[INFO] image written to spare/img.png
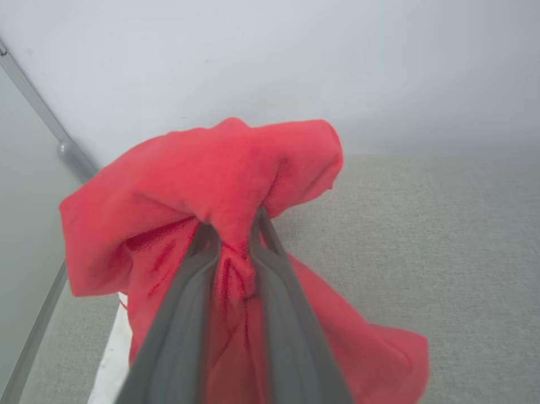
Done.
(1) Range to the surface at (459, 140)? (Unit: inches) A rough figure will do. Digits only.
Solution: 21
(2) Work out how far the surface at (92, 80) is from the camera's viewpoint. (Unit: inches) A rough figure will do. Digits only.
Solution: 18
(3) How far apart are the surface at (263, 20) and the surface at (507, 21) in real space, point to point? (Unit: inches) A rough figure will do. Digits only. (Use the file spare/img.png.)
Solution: 13
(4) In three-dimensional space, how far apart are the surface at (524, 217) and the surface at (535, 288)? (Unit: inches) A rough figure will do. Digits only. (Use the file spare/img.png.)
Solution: 3
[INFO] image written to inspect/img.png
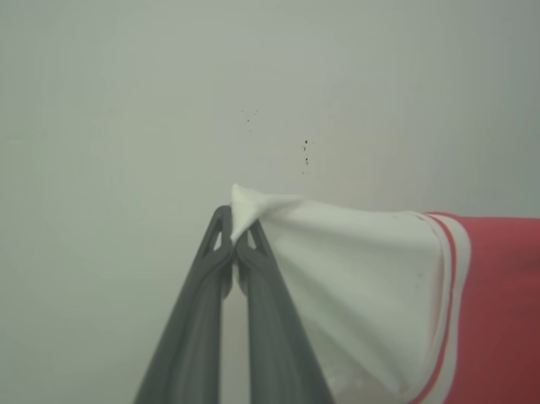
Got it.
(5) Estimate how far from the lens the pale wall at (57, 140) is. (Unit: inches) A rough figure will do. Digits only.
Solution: 12
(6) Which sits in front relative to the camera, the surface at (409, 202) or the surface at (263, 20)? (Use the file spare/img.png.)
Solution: surface at (409, 202)
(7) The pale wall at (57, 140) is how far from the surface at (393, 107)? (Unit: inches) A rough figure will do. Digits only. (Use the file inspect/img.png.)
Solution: 19
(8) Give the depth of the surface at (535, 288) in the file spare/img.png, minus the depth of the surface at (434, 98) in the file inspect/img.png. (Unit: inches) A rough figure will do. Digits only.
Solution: -8
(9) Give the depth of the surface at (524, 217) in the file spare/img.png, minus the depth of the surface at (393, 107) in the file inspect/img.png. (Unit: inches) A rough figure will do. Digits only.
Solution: -5
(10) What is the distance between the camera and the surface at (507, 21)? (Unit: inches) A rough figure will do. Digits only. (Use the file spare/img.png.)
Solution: 14
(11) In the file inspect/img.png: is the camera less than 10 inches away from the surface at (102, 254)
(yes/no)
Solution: No.
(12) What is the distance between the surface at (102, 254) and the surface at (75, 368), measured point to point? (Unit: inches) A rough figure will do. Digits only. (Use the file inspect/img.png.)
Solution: 6
